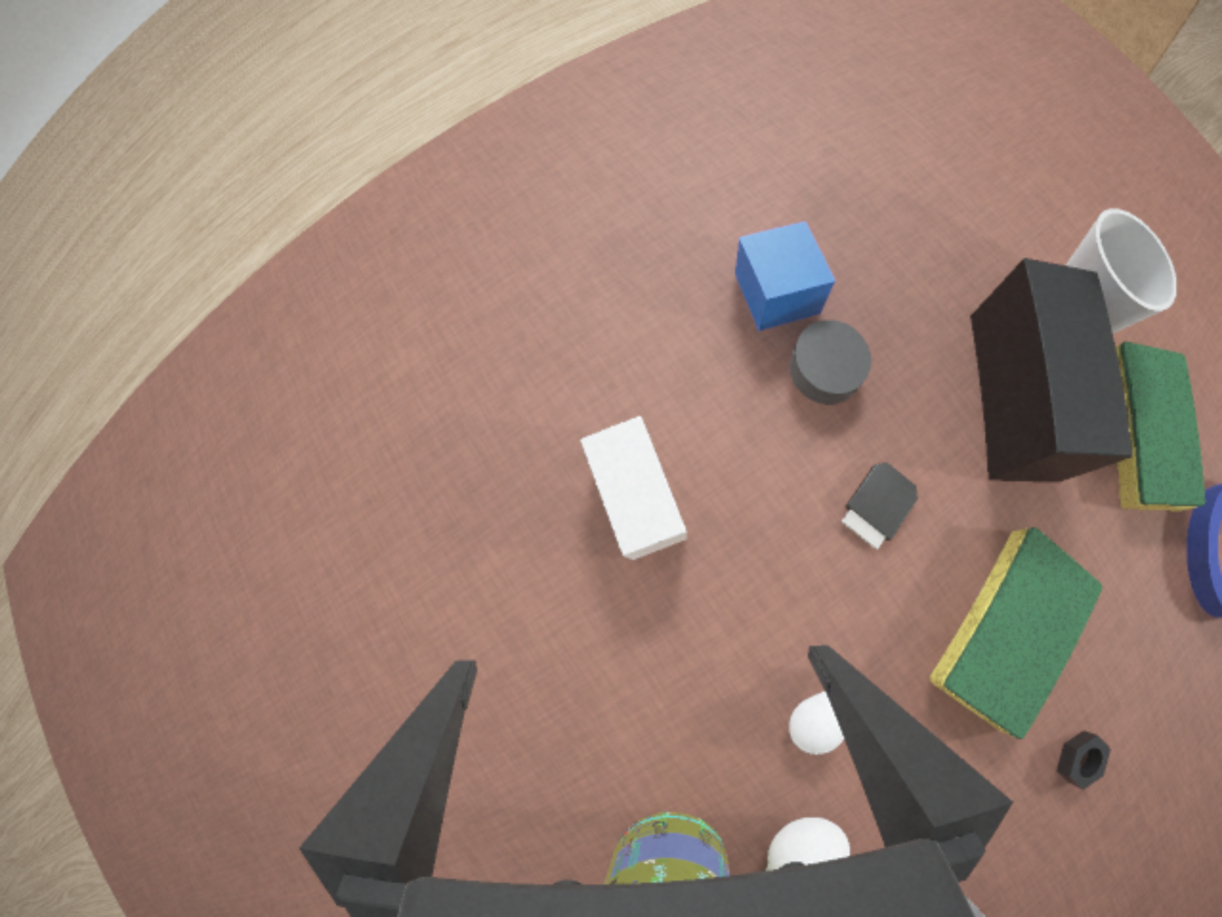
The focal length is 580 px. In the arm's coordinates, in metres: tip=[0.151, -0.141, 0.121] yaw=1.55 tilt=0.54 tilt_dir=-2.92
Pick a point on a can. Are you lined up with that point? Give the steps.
Can: pixel (667, 851)
Going straight down, the gripper lands at: (667, 620)
Gap right in the image ≈ 0.000 m
Gap up in the image ≈ -0.113 m
Image right, in the arm's axes = (cos(yaw), sin(yaw)) = (cos(1.55), sin(1.55)) = (0.021, 1.000)
Image up, in the arm's axes = (-sin(yaw), cos(yaw)) = (-1.000, 0.021)
Move = gap right × image right + gap up × image up = 0.000 × (0.021, 1.000) + (-0.113) × (-1.000, 0.021) = (0.113, -0.002) m
Target = tip + move = (0.151, -0.141) + (0.113, -0.002) = (0.264, -0.143) m
Length of the move = √(0.113² + (-0.002)²) = 0.113 m
Lined up (within 0.02 m)? 0.113 ≥ 0.02, so no
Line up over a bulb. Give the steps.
Bulb: pixel (816, 726)
Going straight down, the gripper lands at: (667, 620)
Gap right in the image ≈ 0.076 m
Gap up in the image ≈ -0.058 m
Image right, in the arm's axes = (cos(yaw), sin(yaw)) = (cos(1.55), sin(1.55)) = (0.021, 1.000)
Image up, in the arm's axes = (-sin(yaw), cos(yaw)) = (-1.000, 0.021)
Move = gap right × image right + gap up × image up = 0.076 × (0.021, 1.000) + (-0.058) × (-1.000, 0.021) = (0.060, 0.075) m
Target = tip + move = (0.151, -0.141) + (0.060, 0.075) = (0.211, -0.066) m
Length of the move = √(0.060² + 0.075²) = 0.096 m
Lined up before moving (within 0.02 m)? 0.096 ≥ 0.02, so no
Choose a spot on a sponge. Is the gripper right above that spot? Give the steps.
Sponge: pixel (1018, 633)
Going straight down, the gripper lands at: (667, 620)
Gap right in the image ≈ 0.202 m
Gap up in the image ≈ -0.024 m
Image right, in the arm's axes = (cos(yaw), sin(yaw)) = (cos(1.55), sin(1.55)) = (0.021, 1.000)
Image up, in the arm's axes = (-sin(yaw), cos(yaw)) = (-1.000, 0.021)
Move = gap right × image right + gap up × image up = 0.202 × (0.021, 1.000) + (-0.024) × (-1.000, 0.021) = (0.028, 0.201) m
Target = tip + move = (0.151, -0.141) + (0.028, 0.201) = (0.179, 0.060) m
Length of the move = √(0.028² + 0.201²) = 0.203 m
Lined up (within 0.02 m)? 0.203 ≥ 0.02, so no
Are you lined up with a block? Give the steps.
Block: pixel (634, 490)
Going straight down, the gripper lands at: (667, 620)
Gap right in the image ≈ -0.011 m
Gap up in the image ≈ 0.067 m
Image right, in the arm's axes = (cos(yaw), sin(yaw)) = (cos(1.55), sin(1.55)) = (0.021, 1.000)
Image up, in the arm's axes = (-sin(yaw), cos(yaw)) = (-1.000, 0.021)
Move = gap right × image right + gap up × image up = -0.011 × (0.021, 1.000) + 0.067 × (-1.000, 0.021) = (-0.067, -0.010) m
Target = tip + move = (0.151, -0.141) + (-0.067, -0.010) = (0.084, -0.151) m
Length of the move = √((-0.067)² + (-0.010)²) = 0.068 m
Lined up (within 0.02 m)? 0.068 ≥ 0.02, so no
